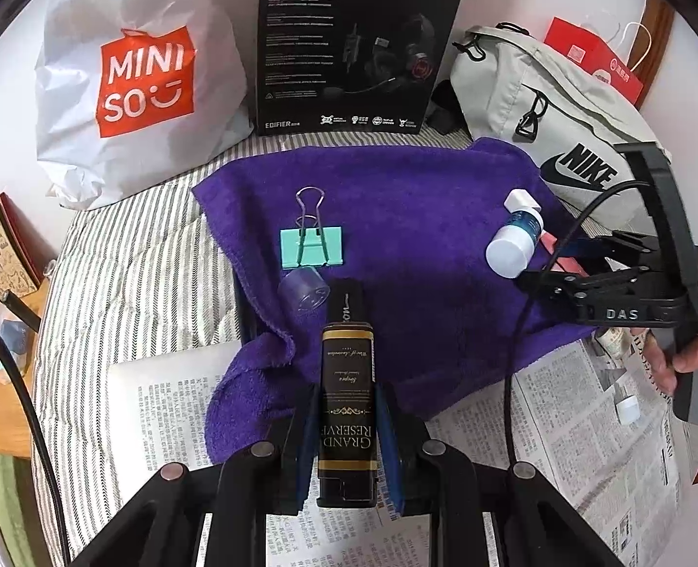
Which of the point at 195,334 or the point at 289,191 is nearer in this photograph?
the point at 195,334

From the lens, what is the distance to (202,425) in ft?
0.462

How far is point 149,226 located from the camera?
0.223 m

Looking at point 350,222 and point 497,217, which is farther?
point 497,217

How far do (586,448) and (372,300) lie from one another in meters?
0.209

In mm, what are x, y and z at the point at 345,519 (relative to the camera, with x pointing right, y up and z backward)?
(-2, -124, -123)

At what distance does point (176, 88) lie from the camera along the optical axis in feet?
0.555

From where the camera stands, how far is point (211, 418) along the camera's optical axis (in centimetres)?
11.8

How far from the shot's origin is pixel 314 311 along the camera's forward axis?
18.8 centimetres

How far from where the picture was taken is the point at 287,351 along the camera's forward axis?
0.505ft

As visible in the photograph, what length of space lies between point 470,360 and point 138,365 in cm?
21.7

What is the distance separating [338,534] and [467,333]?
0.495ft

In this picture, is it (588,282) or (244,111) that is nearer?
(588,282)

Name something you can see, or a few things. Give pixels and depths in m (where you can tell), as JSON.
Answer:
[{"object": "teal binder clip", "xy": [310, 252], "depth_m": 0.203}, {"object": "purple towel", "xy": [400, 191], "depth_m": 0.270}, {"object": "grey Nike bag", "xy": [546, 128], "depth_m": 0.274}, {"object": "Miniso bag", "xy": [126, 89]}, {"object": "small white cap", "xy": [628, 409]}, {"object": "clear cap", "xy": [303, 291]}]

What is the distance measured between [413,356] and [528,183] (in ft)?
0.871

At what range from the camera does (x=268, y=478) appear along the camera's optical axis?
6.6 cm

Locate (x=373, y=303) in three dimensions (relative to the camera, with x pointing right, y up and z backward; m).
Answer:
(0.016, -0.013, -0.196)

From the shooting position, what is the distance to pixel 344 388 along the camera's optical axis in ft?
0.376
